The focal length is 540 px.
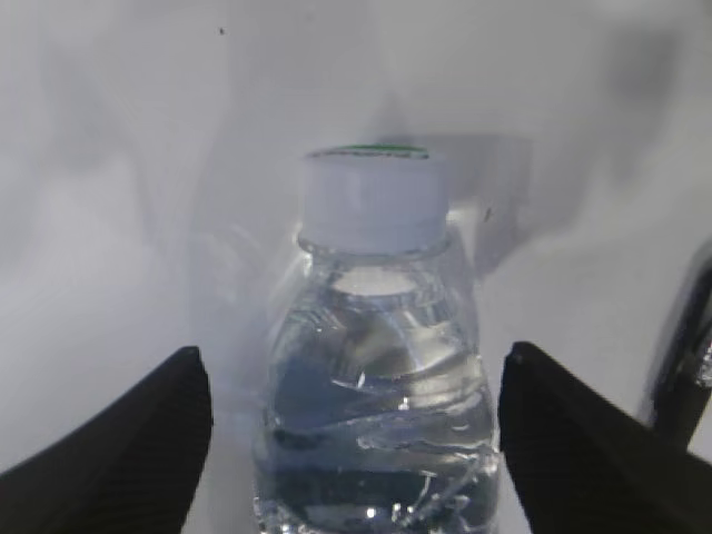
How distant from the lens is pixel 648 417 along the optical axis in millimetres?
174

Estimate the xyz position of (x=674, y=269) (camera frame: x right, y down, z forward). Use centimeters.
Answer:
(9.1, 0.7, 15.8)

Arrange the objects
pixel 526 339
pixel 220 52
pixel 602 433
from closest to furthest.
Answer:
pixel 602 433 → pixel 220 52 → pixel 526 339

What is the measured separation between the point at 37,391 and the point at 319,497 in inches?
3.40

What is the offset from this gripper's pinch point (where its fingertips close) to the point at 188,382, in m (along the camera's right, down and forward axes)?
(-0.031, 0.000, -0.018)

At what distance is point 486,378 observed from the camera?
0.541 feet

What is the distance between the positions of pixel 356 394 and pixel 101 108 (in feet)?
0.330

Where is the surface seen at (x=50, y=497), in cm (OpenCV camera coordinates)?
(-3.7, 3.0, 6.6)

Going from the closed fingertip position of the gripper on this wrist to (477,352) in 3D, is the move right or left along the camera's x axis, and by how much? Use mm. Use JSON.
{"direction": "right", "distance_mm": 37}

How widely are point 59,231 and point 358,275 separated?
79 millimetres

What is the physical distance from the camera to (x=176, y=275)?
0.489 ft

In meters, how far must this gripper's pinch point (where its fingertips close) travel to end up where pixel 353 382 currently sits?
0.037

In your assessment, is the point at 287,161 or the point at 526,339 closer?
the point at 287,161

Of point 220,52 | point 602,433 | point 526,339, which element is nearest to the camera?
point 602,433

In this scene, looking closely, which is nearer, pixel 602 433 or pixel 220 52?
pixel 602 433

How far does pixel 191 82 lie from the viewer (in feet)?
0.441

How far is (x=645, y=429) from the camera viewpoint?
8.4 centimetres

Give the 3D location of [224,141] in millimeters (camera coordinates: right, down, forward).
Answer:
(-34, -26, 139)

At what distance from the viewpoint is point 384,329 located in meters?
0.155

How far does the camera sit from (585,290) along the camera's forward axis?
6.24 inches

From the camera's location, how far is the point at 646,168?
148 millimetres

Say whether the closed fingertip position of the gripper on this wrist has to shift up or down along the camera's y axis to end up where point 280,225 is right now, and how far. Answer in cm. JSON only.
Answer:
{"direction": "up", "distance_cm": 3.1}

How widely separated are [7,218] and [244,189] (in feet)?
0.200

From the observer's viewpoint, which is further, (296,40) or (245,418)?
(245,418)

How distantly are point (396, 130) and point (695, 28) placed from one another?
0.079 metres

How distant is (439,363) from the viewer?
160mm

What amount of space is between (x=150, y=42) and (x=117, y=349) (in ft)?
0.273
